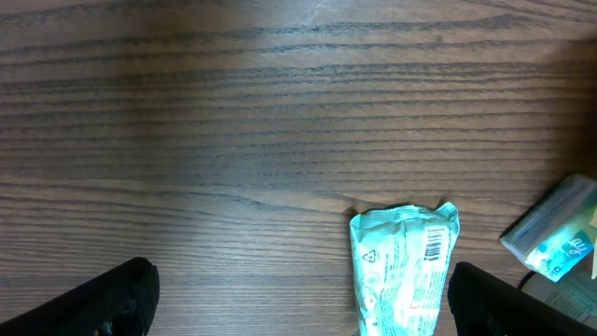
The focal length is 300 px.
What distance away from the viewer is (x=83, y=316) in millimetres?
67

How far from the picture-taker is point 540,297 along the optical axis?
0.26 metres

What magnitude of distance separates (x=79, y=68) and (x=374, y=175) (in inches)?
6.83

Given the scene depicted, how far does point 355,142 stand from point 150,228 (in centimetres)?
14.0

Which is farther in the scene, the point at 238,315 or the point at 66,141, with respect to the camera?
the point at 238,315

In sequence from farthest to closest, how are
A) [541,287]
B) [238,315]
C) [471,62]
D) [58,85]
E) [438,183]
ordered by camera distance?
[541,287] > [238,315] > [438,183] > [471,62] > [58,85]

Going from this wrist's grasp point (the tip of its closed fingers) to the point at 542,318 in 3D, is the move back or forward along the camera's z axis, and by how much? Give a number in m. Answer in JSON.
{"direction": "back", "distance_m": 0.034}

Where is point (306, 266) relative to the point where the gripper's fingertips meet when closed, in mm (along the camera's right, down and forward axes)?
(6, 39, 130)

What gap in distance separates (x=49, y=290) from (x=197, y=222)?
0.11 meters

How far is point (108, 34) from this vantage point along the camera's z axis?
14.2 centimetres

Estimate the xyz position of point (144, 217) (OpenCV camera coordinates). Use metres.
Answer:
(-0.096, 0.030, 0.187)

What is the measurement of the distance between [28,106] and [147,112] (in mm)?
56

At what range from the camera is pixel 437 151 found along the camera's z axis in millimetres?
199

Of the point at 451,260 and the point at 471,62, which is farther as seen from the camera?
the point at 451,260

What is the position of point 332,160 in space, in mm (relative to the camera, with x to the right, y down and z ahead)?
(21, -5, 190)

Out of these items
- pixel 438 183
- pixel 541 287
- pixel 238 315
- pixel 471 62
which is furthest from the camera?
pixel 541 287

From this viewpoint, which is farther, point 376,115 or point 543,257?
point 543,257

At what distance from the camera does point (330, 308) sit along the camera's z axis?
0.820ft

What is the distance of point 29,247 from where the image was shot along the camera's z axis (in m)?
0.18

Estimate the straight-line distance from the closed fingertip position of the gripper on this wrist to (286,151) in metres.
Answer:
0.10

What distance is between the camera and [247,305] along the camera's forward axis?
9.19 inches

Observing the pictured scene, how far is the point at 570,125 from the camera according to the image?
20.7cm

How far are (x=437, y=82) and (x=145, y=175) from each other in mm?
180

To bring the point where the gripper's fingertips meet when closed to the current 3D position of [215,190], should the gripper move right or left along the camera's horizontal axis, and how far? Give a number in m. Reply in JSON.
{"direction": "left", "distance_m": 0.050}

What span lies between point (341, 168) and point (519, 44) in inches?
4.97

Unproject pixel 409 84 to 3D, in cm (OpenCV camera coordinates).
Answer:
(6.4, -4.9, 17.6)

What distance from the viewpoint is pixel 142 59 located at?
0.488ft
